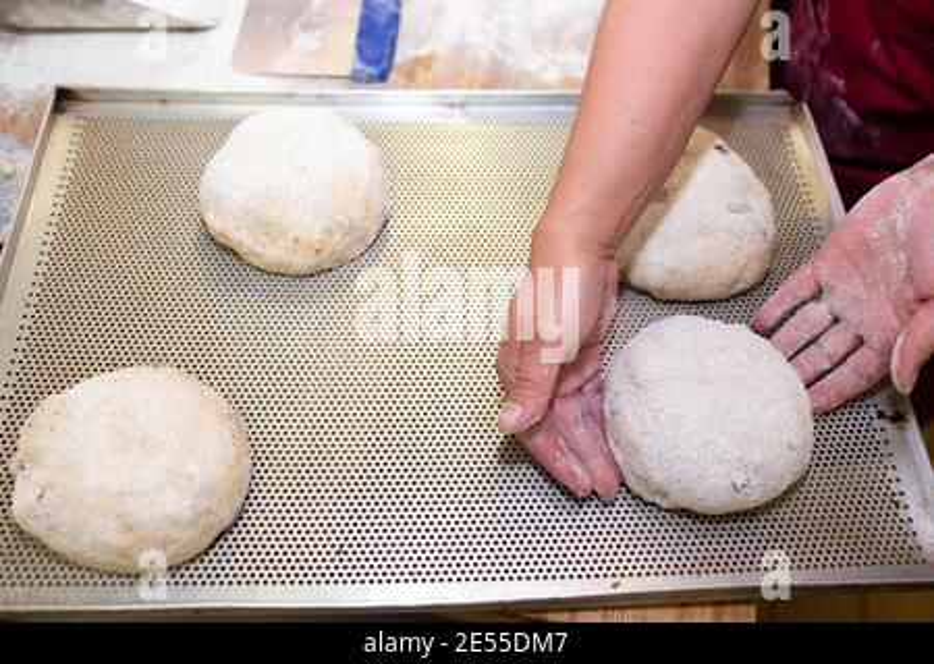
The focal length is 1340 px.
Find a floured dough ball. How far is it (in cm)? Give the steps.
Pixel: (131, 469)
Opposite edges: (13, 492), (248, 449)
Span in pixels = sqrt((248 - 13)**2 + (492 - 449)**2) = 239 px
Actual span ~ 15.2 cm
Distance from the camera = focal length * actual span / span in pixels = 1340 * 15.2 / 239 = 85.2 cm
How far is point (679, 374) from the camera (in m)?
0.889
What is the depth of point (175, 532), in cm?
84.5
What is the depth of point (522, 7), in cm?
115.9
